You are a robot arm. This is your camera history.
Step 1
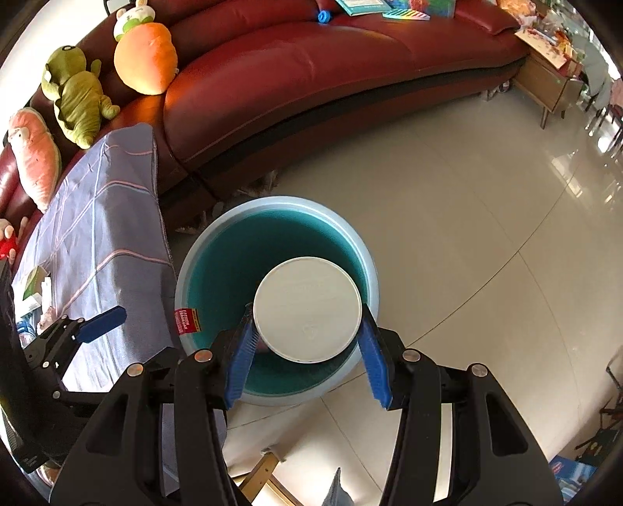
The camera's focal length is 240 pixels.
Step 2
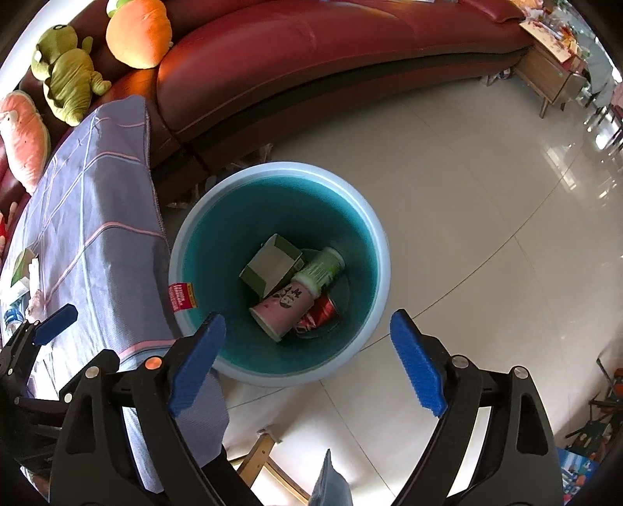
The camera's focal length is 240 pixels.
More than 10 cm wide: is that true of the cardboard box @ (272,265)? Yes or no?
no

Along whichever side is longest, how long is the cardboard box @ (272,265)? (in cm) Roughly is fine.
approximately 10 cm

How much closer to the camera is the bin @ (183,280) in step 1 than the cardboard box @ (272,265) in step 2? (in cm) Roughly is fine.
12 cm

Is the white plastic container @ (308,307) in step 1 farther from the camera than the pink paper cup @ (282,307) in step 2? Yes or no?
no

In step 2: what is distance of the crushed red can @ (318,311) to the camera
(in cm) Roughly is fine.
approximately 39 cm

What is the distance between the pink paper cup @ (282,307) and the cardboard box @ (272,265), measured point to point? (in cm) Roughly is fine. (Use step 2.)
approximately 7 cm

